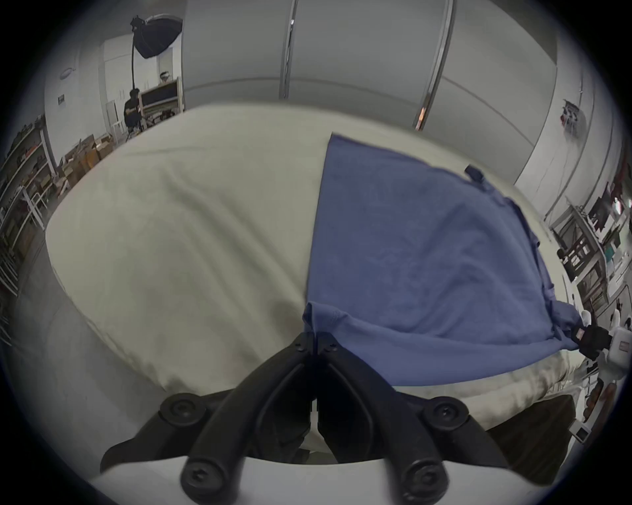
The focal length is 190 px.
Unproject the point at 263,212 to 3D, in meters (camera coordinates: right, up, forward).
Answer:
(-0.051, 0.039, 0.177)

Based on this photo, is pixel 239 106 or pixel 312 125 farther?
pixel 239 106

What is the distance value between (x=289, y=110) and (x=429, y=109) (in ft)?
3.955

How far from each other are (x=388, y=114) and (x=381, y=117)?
0.060 m

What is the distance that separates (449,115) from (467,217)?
54.20 inches

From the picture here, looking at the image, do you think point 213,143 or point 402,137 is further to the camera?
point 402,137

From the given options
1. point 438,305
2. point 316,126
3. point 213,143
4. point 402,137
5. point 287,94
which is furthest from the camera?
point 287,94

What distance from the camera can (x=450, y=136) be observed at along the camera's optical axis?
102.7 centimetres

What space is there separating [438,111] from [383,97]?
424 mm

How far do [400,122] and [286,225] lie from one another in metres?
1.453

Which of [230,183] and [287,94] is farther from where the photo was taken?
[287,94]

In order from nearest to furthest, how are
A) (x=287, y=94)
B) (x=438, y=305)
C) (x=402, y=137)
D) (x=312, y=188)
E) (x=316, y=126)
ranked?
(x=438, y=305) < (x=312, y=188) < (x=316, y=126) < (x=402, y=137) < (x=287, y=94)

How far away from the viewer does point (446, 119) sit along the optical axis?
0.931m

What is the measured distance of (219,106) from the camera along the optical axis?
438mm

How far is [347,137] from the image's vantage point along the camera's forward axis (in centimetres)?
31.6

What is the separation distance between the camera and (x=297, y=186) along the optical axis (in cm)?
20.7

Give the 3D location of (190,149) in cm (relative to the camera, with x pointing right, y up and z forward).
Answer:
(-21.7, 17.9, 24.6)

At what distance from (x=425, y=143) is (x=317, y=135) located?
0.357 m

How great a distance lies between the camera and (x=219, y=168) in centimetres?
21.4

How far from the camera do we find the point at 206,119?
1.145 ft

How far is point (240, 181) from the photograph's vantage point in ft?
0.662

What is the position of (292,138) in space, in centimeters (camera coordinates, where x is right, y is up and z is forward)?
(-4.2, 19.9, 28.7)

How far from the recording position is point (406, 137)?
1.397ft
